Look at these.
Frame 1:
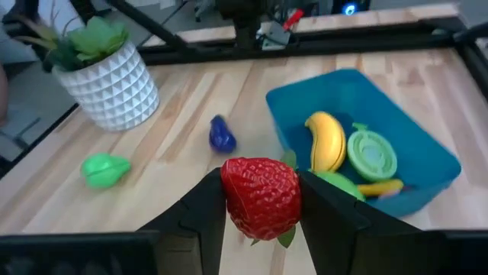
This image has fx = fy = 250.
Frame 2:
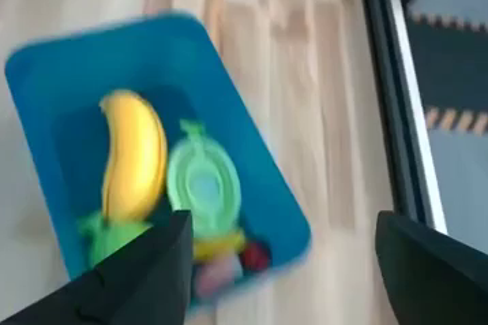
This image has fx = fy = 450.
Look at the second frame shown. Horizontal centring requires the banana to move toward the right.
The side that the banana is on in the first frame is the right.
